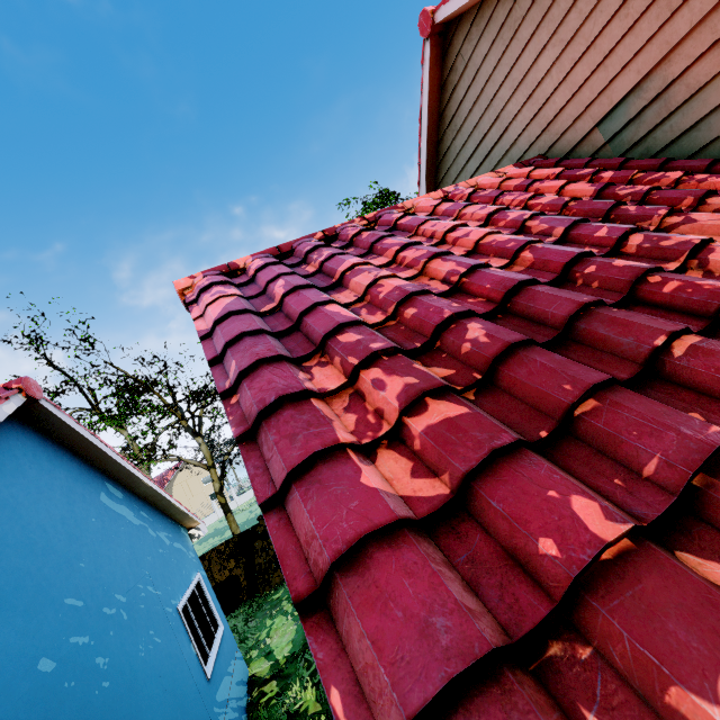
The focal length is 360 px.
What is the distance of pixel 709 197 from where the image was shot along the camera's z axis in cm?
292

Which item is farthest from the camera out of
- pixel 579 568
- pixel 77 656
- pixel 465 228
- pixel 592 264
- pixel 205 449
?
pixel 205 449

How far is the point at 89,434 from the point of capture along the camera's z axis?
19.3ft

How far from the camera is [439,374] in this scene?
6.15ft

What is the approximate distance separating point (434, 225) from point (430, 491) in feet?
9.58

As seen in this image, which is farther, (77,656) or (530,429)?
(77,656)

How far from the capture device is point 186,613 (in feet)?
23.1

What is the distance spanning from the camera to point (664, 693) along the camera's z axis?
0.81 metres

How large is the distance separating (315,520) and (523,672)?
2.32 feet

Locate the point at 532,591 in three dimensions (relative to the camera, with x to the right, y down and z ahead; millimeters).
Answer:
(493, 660, 1028)

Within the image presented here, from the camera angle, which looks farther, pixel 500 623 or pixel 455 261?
pixel 455 261

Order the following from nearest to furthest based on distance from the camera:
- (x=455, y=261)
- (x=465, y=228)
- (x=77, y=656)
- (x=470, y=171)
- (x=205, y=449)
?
(x=455, y=261) → (x=465, y=228) → (x=77, y=656) → (x=470, y=171) → (x=205, y=449)

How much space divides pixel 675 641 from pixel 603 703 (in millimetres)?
223

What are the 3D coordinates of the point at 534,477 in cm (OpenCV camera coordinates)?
(60, 40, 123)

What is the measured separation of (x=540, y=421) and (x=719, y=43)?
455cm

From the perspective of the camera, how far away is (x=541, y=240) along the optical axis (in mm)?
2840

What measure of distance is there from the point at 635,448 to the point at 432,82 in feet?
23.4

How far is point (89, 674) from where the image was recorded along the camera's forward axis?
4.01 metres

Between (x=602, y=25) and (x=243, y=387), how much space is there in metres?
5.56

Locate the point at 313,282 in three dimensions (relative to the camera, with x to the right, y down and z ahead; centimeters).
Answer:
(-41, -68, 316)

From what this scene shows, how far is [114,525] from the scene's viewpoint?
5.94 meters

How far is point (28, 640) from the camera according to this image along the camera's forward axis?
3482 millimetres

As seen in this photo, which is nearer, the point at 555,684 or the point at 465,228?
the point at 555,684
